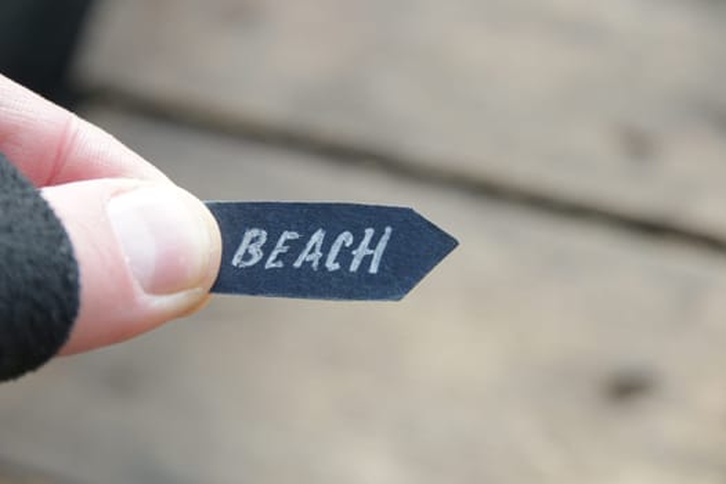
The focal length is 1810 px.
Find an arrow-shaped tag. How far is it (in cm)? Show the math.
Pixel: (324, 249)
Opposite edges: (224, 246), (448, 252)
Apparent size = sqrt((448 - 224)^2 + (252 - 246)^2) = 224 px
Real size: about 2.9 cm
Distance from the camera = focal length * real size / apparent size = 1810 * 2.9 / 224 = 23.4 cm
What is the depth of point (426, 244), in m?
0.233
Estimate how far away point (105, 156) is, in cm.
26.7
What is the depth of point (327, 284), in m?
0.234
